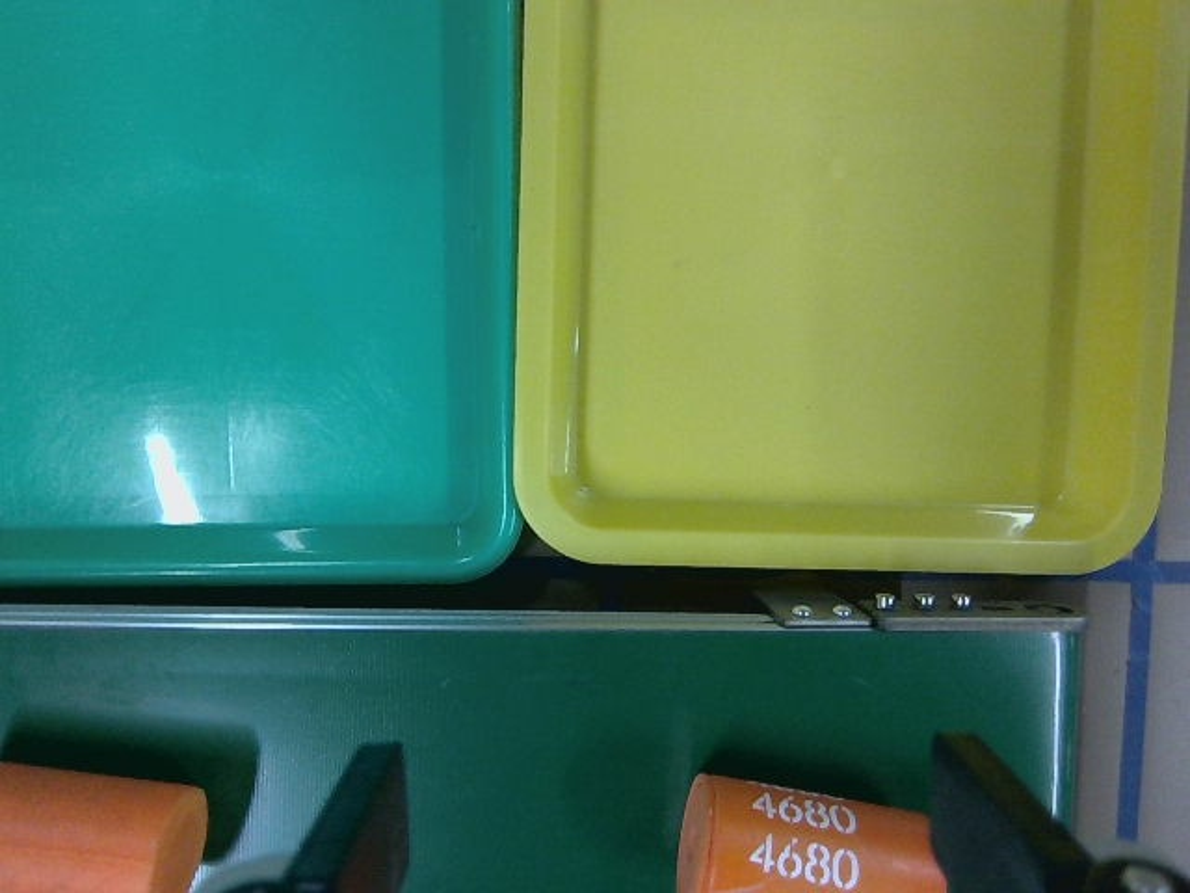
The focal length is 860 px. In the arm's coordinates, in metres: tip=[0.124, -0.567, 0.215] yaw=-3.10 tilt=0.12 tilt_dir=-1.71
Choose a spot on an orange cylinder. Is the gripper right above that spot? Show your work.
Orange cylinder: at (753, 838)
Spot straight below the gripper: (618, 581)
Error right in the image ≈ 0.038 m
Error up in the image ≈ -0.069 m
Image right, in the arm's axes = (cos(yaw), sin(yaw)) = (cos(-3.10), sin(-3.10)) = (-0.999, -0.042)
Image up, in the arm's axes = (-sin(yaw), cos(yaw)) = (0.042, -0.999)
Move = error right · image right + error up · image up = 0.038 · (-0.999, -0.042) + (-0.069) · (0.042, -0.999) = (-0.041, 0.067) m
New position = tip + move = (0.124, -0.567) + (-0.041, 0.067) = (0.083, -0.500) m
Length of the move = √((-0.041)² + 0.067²) = 0.079 m
Lined up (within 0.02 m)? 0.079 ≥ 0.02, so no
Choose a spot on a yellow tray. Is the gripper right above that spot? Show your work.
Yellow tray: at (848, 246)
Spot straight below the gripper: (618, 581)
Error right in the image ≈ 0.101 m
Error up in the image ≈ 0.142 m
Image right, in the arm's axes = (cos(yaw), sin(yaw)) = (cos(-3.10), sin(-3.10)) = (-0.999, -0.042)
Image up, in the arm's axes = (-sin(yaw), cos(yaw)) = (0.042, -0.999)
Move = error right · image right + error up · image up = 0.101 · (-0.999, -0.042) + 0.142 · (0.042, -0.999) = (-0.095, -0.146) m
New position = tip + move = (0.124, -0.567) + (-0.095, -0.146) = (0.029, -0.713) m
Length of the move = √((-0.095)² + (-0.146)²) = 0.174 m
Lined up (within 0.02 m)? 0.174 ≥ 0.02, so no
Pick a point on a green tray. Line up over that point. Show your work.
Green tray: at (257, 194)
Spot straight below the gripper: (618, 581)
Error right in the image ≈ -0.148 m
Error up in the image ≈ 0.168 m
Image right, in the arm's axes = (cos(yaw), sin(yaw)) = (cos(-3.10), sin(-3.10)) = (-0.999, -0.042)
Image up, in the arm's axes = (-sin(yaw), cos(yaw)) = (0.042, -0.999)
Move = error right · image right + error up · image up = -0.148 · (-0.999, -0.042) + 0.168 · (0.042, -0.999) = (0.155, -0.162) m
New position = tip + move = (0.124, -0.567) + (0.155, -0.162) = (0.279, -0.729) m
Length of the move = √(0.155² + (-0.162)²) = 0.224 m
Lined up already (within 0.02 m)? 0.224 ≥ 0.02, so no
